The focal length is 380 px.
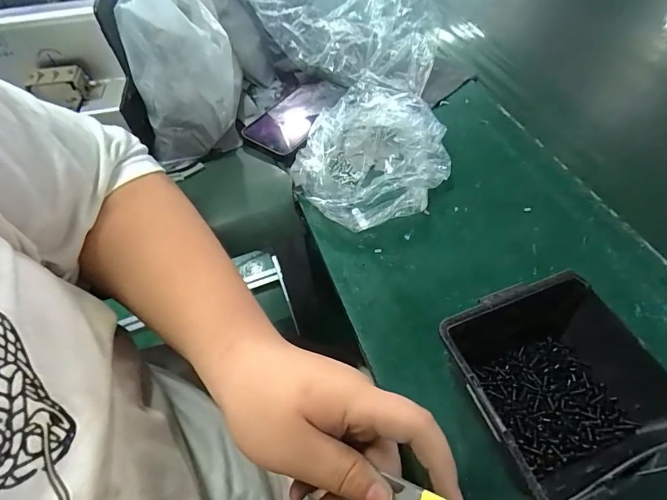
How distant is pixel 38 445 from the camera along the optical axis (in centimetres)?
17.2

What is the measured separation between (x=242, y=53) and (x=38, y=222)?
14.90 inches

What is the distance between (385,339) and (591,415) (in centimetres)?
15.2

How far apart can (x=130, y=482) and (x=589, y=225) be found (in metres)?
0.419

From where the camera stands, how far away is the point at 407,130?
16.12 inches

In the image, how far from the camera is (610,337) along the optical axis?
281 millimetres

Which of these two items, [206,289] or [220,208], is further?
[220,208]

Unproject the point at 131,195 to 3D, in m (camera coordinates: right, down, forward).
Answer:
(-0.157, -0.042, 0.298)

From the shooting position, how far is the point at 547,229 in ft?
1.229

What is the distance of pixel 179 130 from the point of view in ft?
1.332

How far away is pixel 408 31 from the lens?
57.7cm

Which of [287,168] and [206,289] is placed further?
[287,168]

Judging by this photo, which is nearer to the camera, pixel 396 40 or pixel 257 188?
pixel 257 188

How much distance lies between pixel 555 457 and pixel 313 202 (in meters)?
0.285

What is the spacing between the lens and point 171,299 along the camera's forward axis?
0.808ft

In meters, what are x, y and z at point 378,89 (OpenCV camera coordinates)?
(0.050, -0.180, 0.431)

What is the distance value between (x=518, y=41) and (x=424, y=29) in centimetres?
53.6

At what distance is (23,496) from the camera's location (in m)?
0.161

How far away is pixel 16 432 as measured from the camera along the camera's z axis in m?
0.166

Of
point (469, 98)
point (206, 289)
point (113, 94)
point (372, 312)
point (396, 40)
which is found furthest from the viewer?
point (396, 40)

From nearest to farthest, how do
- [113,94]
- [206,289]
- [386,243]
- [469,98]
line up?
1. [206,289]
2. [386,243]
3. [113,94]
4. [469,98]

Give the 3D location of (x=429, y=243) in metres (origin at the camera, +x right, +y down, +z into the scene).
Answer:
(0.094, -0.006, 0.376)
